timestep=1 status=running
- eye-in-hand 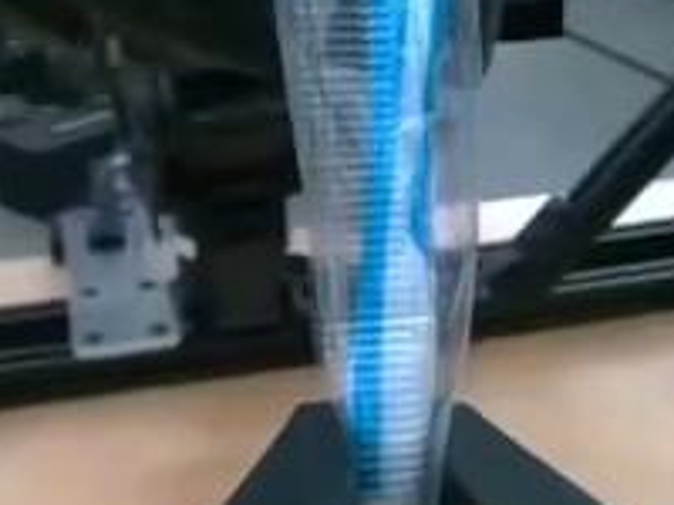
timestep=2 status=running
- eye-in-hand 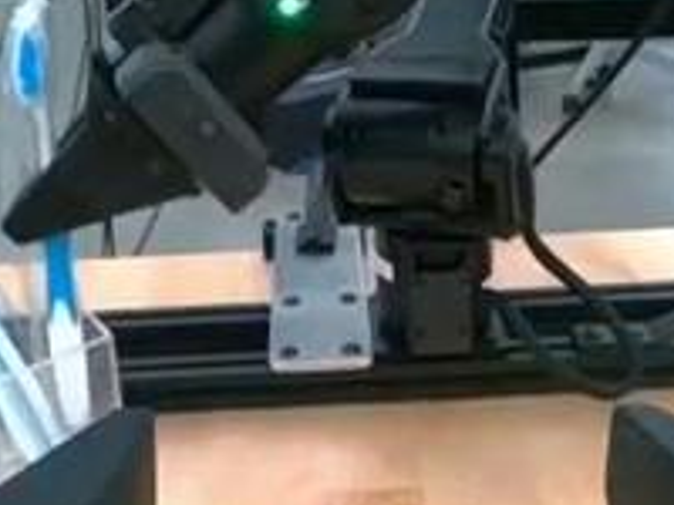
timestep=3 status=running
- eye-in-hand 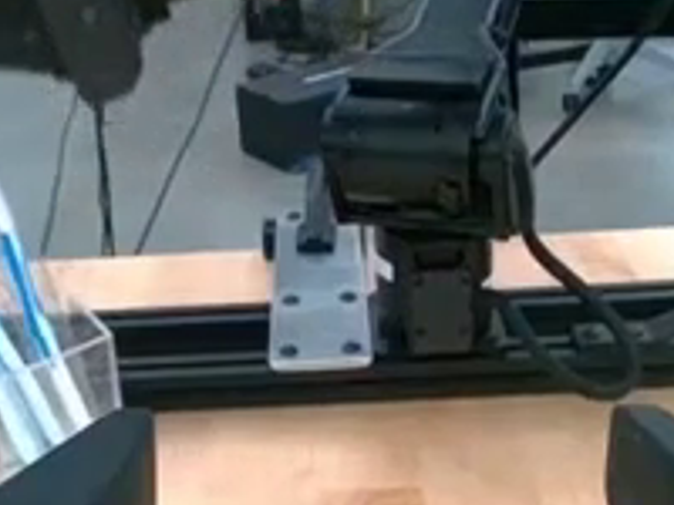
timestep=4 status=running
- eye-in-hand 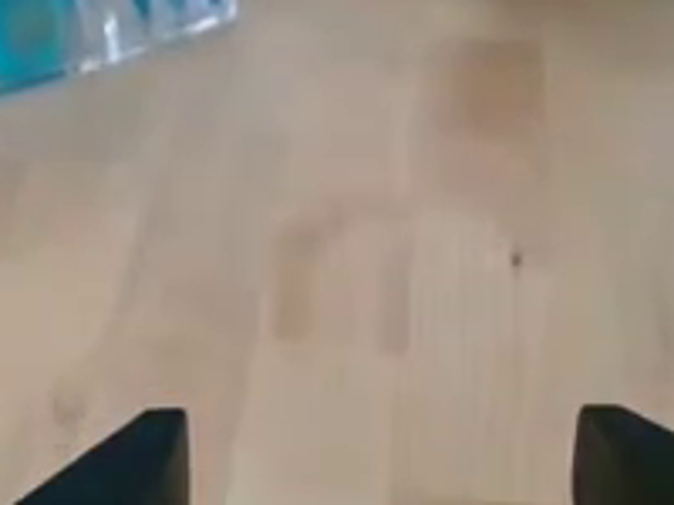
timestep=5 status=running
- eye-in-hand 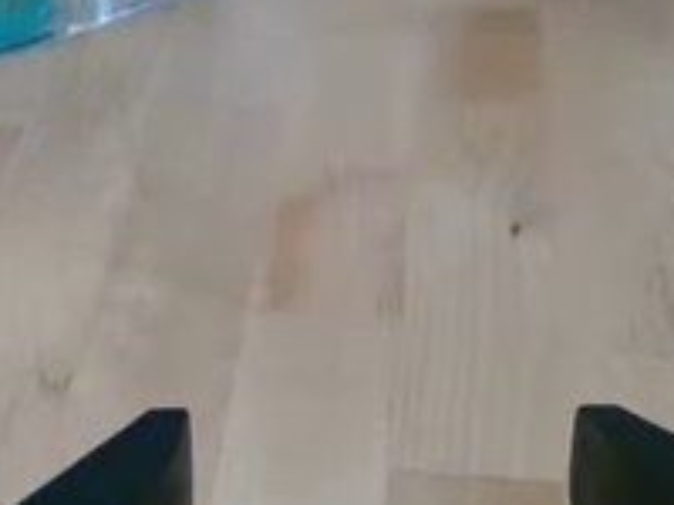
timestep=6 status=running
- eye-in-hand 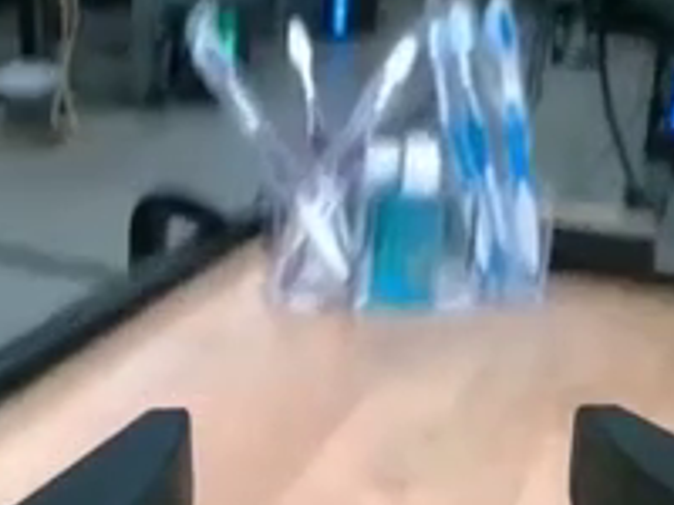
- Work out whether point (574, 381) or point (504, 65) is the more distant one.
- Point (504, 65).
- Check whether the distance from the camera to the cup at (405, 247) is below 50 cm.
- Nope.
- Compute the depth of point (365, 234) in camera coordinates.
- Roughly 68.3 cm.
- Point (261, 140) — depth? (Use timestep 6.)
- Roughly 68.3 cm.
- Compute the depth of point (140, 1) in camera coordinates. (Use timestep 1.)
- Roughly 24.2 cm.
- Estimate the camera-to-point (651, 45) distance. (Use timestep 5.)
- Roughly 42.0 cm.
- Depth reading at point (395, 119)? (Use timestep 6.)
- Roughly 74.1 cm.
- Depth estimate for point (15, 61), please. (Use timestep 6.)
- Roughly 489.3 cm.
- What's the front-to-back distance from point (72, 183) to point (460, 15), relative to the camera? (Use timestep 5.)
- Roughly 6.4 cm.
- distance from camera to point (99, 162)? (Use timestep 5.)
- Roughly 37.7 cm.
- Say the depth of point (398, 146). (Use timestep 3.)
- Roughly 48.4 cm.
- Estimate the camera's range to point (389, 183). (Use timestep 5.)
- Roughly 36.9 cm.
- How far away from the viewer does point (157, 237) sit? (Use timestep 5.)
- Roughly 35.3 cm.
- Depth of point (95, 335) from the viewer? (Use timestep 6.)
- Roughly 61.7 cm.
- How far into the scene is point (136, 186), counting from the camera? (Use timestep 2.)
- Roughly 39.1 cm.
